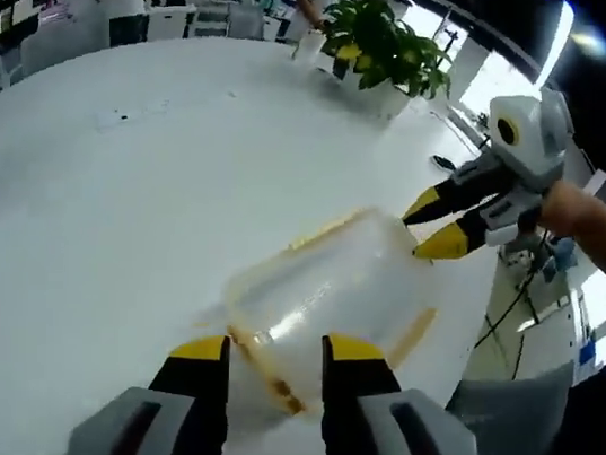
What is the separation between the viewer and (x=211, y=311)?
18.1 centimetres

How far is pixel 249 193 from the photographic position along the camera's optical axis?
0.271 meters

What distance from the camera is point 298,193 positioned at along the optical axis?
29.9 cm

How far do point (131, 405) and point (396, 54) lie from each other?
0.676m

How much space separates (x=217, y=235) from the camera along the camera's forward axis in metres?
0.224

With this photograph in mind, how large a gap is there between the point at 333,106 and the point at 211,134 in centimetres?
34.6

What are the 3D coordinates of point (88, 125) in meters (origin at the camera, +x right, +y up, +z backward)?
(-0.332, 0.163, -0.235)

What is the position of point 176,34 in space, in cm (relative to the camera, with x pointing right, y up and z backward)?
(-138.0, 225.1, -178.3)

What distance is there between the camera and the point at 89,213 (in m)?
0.176

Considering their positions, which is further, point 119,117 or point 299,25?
point 299,25

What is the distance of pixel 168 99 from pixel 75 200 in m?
0.255

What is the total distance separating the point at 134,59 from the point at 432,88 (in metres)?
0.821

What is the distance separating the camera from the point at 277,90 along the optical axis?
0.480 metres

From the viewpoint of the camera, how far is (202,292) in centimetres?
18.7

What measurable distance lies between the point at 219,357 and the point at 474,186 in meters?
0.251

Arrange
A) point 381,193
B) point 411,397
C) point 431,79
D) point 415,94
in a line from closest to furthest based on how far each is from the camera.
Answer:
1. point 411,397
2. point 381,193
3. point 431,79
4. point 415,94

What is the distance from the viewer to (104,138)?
234 millimetres

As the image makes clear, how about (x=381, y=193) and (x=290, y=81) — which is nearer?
(x=381, y=193)

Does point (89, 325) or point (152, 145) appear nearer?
point (89, 325)

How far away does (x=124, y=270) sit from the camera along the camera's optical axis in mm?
167

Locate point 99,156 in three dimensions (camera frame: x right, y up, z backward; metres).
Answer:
(-0.261, 0.094, -0.217)

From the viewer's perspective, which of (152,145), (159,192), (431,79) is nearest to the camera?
(159,192)

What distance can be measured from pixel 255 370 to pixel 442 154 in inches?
32.07
